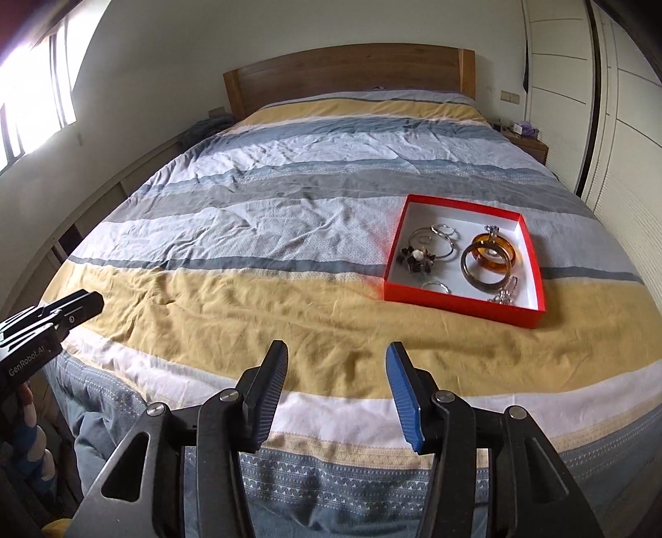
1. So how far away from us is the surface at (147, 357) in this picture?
274 mm.
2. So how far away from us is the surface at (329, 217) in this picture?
445 mm.
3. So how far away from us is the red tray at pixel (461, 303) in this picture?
257 mm.
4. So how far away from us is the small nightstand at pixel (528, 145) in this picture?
1164 mm.
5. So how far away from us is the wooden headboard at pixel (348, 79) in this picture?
1355 mm.
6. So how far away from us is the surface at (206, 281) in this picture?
366 mm.
